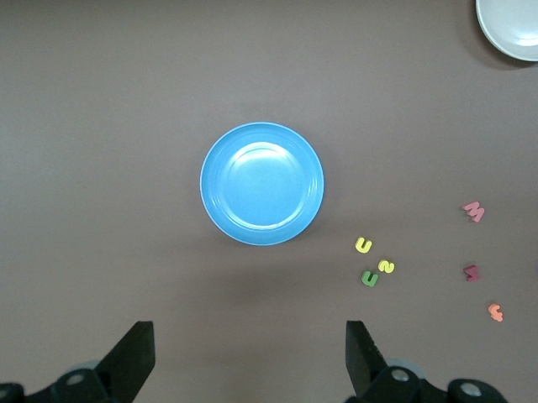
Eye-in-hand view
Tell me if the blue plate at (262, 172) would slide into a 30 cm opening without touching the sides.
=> Yes
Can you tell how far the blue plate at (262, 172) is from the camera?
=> 538 mm
